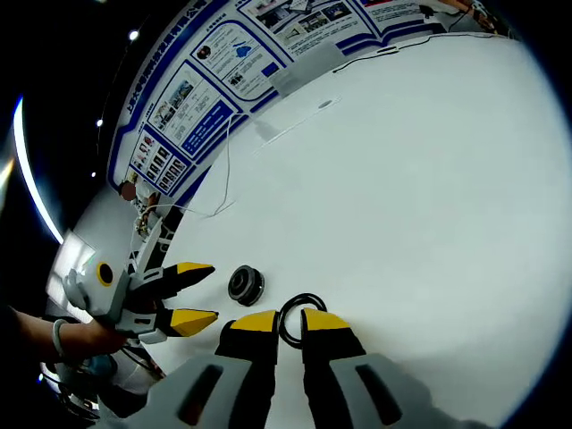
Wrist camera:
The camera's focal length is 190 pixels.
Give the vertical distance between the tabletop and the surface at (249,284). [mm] Its height is 18 mm.
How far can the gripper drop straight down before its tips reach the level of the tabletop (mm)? The drop is 25 mm.
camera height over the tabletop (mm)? The camera is at 134 mm.
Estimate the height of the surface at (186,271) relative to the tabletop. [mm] It's 61 mm up.
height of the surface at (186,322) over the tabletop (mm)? It's 59 mm up.
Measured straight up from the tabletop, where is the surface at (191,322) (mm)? It's 55 mm up.
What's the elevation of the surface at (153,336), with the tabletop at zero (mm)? It's 81 mm up.
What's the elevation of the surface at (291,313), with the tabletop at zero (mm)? It's 0 mm up.
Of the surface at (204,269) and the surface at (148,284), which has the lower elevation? The surface at (204,269) is lower.
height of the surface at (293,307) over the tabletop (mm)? It's 0 mm up.
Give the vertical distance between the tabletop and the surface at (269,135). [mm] Its height is 20 mm.
